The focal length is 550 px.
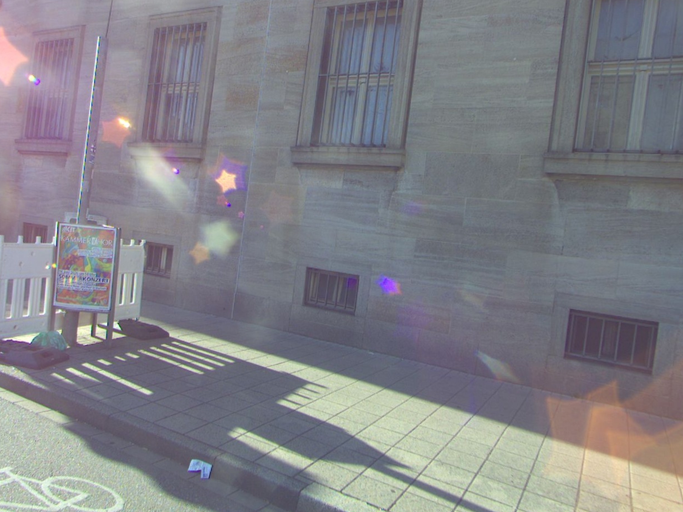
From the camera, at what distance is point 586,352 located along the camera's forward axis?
639 cm

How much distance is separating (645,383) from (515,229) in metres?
1.99

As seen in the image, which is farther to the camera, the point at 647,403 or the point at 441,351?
the point at 441,351

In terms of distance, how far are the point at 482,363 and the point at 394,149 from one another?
2.78 metres

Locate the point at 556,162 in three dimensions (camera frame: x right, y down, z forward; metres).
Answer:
(2.38, -1.00, 6.39)

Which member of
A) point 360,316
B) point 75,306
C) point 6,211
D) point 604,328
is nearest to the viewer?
point 75,306

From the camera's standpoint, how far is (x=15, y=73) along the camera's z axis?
10932 mm

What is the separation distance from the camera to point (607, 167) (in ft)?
20.3

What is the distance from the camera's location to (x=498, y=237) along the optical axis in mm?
6742

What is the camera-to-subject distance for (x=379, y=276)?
7.32 m

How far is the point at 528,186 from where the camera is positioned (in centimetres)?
660

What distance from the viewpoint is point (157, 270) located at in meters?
9.24

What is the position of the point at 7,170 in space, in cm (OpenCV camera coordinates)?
(-709, -174, 1092)

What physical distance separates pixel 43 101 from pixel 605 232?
33.3ft

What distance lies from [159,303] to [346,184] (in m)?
3.79

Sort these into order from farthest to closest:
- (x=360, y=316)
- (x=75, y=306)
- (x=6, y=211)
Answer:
(x=6, y=211) > (x=360, y=316) > (x=75, y=306)

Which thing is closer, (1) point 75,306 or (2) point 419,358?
(1) point 75,306

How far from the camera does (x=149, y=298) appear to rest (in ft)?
29.4

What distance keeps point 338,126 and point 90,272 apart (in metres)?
4.09

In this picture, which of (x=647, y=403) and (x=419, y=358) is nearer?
(x=647, y=403)

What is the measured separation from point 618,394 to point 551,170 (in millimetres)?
2404

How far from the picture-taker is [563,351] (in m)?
6.39

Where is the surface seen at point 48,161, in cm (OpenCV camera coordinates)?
(-582, -181, 1029)
